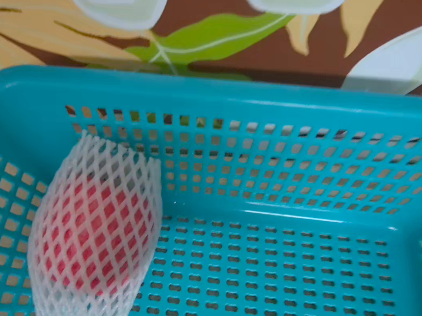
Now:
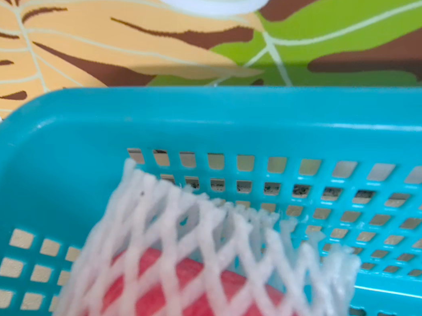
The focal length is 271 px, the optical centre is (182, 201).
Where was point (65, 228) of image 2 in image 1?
[21, 157]
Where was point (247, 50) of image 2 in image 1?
[148, 52]
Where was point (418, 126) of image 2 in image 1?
[208, 96]
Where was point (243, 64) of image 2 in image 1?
[147, 61]
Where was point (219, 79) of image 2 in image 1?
[134, 69]
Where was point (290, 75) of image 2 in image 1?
[178, 71]
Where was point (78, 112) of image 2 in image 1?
[33, 79]
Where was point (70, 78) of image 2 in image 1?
[20, 59]
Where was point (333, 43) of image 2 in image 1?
[198, 53]
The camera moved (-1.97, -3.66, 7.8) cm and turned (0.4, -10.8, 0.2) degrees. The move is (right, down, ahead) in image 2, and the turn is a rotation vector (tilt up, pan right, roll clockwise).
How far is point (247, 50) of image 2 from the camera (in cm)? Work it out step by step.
In image 1: (148, 52)
Lens distortion: small, but non-square pixels can throw off triangulation
Estimated depth ≈ 13.7 cm
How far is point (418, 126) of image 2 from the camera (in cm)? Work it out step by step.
In image 1: (208, 96)
Lens distortion: small, but non-square pixels can throw off triangulation
Estimated depth ≈ 7.3 cm
